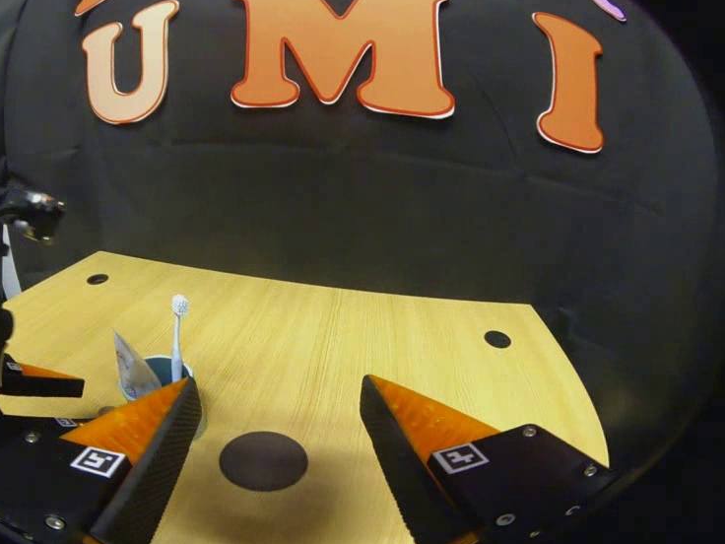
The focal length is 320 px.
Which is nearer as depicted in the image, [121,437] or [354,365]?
[121,437]

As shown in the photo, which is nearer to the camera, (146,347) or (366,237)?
(146,347)

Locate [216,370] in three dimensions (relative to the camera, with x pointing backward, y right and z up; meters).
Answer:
(-0.353, -0.173, -0.139)

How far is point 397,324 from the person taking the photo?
0.498 metres

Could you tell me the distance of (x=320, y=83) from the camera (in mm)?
404

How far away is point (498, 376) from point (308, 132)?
0.478 m

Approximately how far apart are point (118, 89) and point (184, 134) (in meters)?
0.204

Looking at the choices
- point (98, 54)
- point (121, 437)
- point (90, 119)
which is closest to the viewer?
point (121, 437)

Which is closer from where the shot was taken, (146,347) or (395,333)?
(146,347)

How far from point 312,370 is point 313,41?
1.701 feet

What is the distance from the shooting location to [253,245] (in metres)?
0.568

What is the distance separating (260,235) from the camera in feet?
1.820

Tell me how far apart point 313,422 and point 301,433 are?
0.020m

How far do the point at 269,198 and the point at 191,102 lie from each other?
0.238m

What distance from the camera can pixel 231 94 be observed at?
0.416 meters

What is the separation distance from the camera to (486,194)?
483 millimetres

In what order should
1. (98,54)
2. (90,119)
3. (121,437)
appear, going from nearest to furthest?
(121,437) → (98,54) → (90,119)

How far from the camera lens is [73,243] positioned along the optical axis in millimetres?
594

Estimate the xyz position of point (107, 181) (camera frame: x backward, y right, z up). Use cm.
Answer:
(-50.3, -51.9, 22.6)

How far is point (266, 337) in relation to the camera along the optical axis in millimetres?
433

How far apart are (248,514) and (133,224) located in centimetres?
65.8

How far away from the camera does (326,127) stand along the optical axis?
1.462 feet

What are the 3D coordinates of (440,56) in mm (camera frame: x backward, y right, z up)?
(-368, 144, 343)
